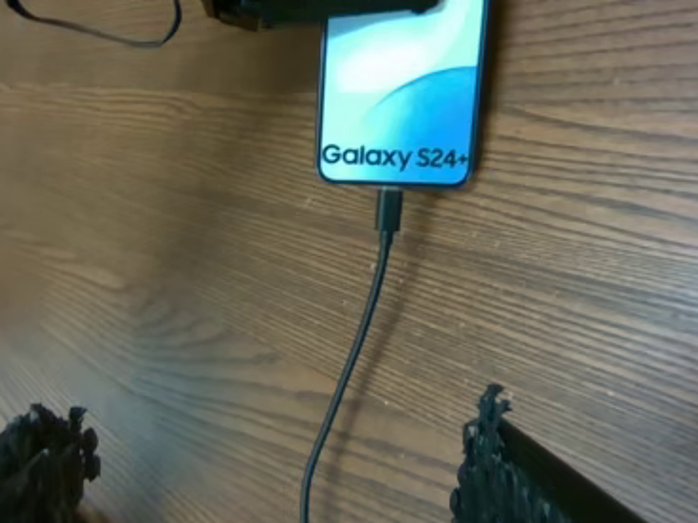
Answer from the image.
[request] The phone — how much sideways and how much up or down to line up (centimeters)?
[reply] 5.6 right, 1.9 up
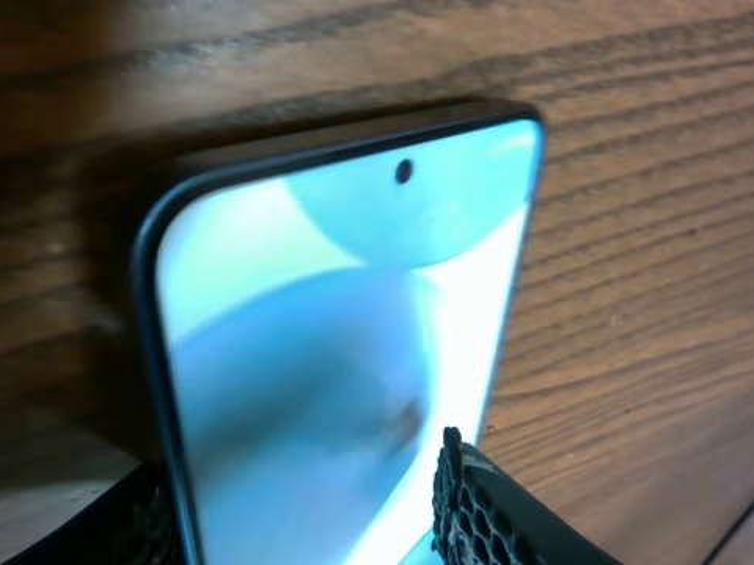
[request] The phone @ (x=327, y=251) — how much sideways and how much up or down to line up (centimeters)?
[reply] 0.2 right, 4.3 up
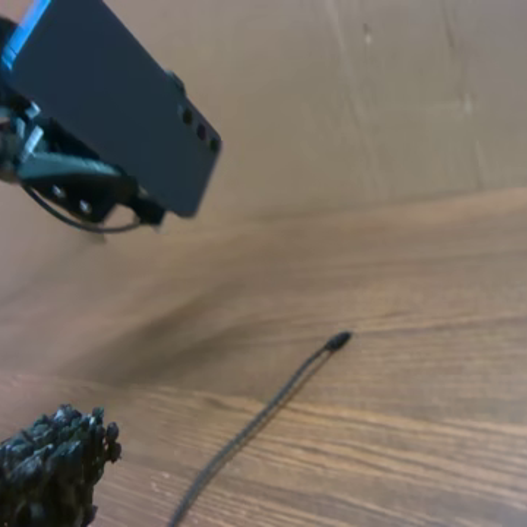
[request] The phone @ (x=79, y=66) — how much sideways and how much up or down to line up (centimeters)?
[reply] 14.3 left, 6.1 up
